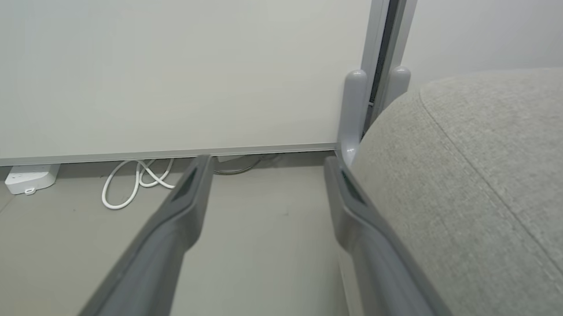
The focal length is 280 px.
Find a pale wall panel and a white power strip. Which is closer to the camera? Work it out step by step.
Pale wall panel: at (134, 48), depth: about 46.5 cm
White power strip: at (30, 180), depth: about 61.1 cm
Depths: 46.5 < 61.1
Closer: pale wall panel
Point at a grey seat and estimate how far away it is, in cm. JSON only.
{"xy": [510, 186], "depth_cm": 14.3}
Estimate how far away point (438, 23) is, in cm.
46.9
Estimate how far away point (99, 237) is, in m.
0.52
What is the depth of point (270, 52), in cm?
48.1
